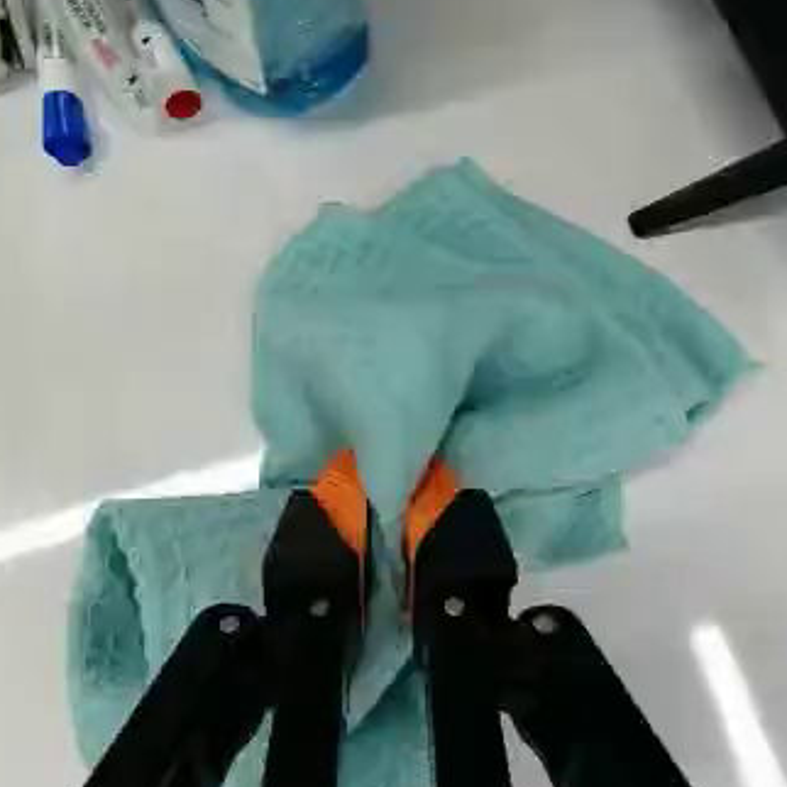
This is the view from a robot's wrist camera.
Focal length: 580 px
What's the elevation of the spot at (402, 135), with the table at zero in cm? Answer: About 0 cm
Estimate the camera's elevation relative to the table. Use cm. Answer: About 22 cm
